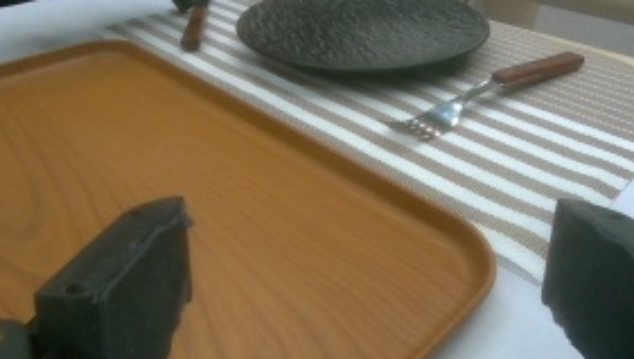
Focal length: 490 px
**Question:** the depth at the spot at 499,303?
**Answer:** Looks like 7.9 inches.

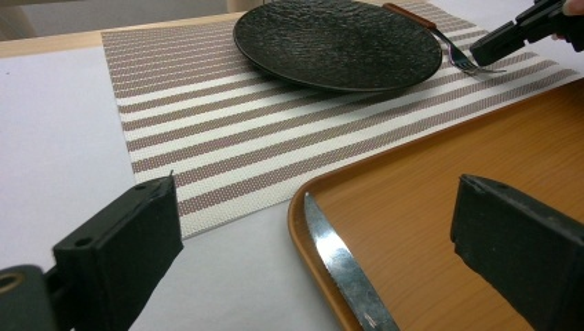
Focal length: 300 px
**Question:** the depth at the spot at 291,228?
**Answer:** Looks like 6.2 inches.

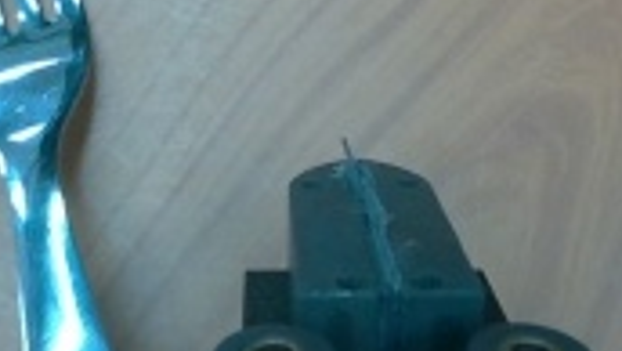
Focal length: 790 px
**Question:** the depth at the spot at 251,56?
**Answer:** Looks like 5.3 inches.

